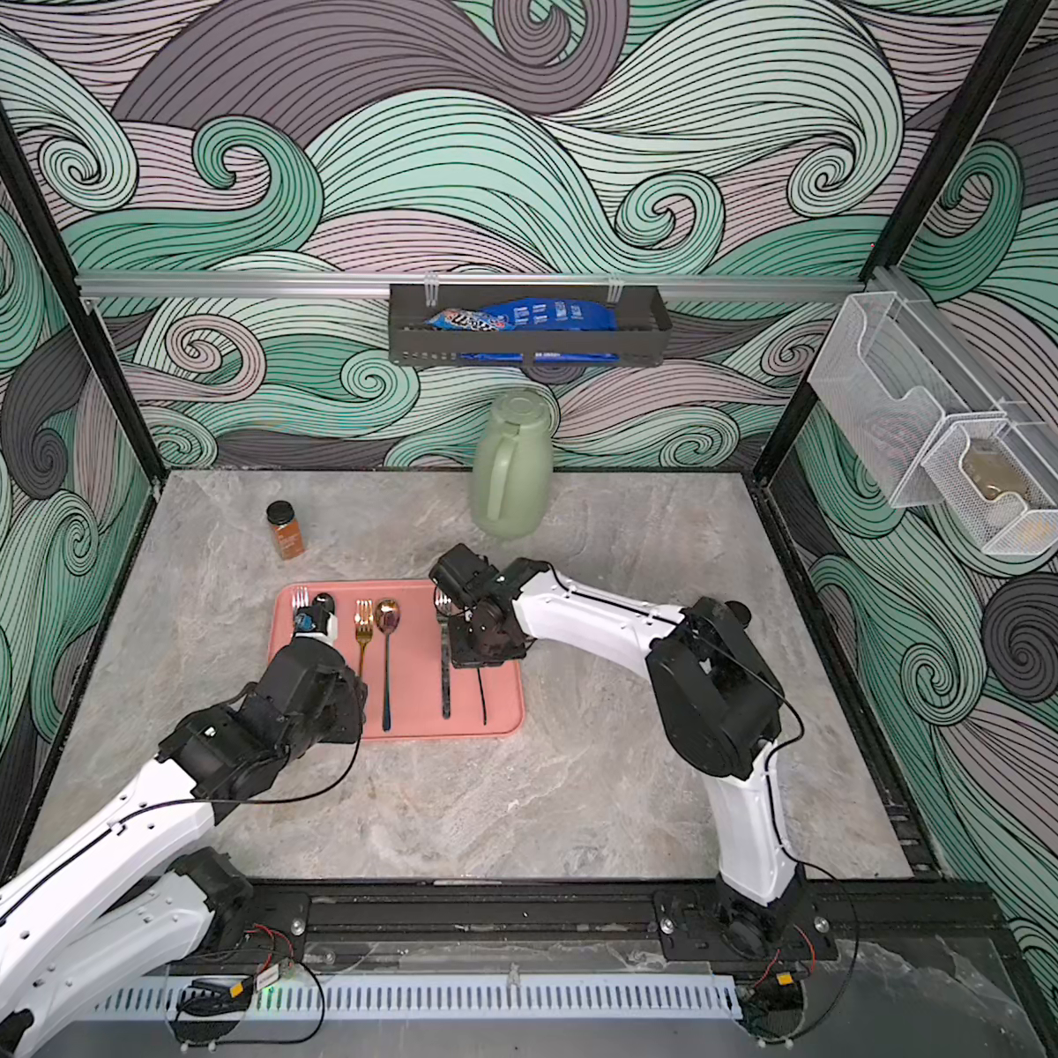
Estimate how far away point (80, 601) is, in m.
1.020
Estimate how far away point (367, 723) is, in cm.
90.8
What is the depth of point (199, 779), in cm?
51.0
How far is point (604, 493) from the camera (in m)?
1.216
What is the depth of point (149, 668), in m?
0.967
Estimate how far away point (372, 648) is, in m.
0.983
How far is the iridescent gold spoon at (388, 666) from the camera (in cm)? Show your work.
Endpoints: (388, 600), (388, 733)
Actual size ≈ 20.0 cm
Size in the image = 733 − 600 = 133 px
Focal length ≈ 640 px
Depth = focal length × actual size / size in the image = 640 × 20.0 / 133 = 96.2 cm
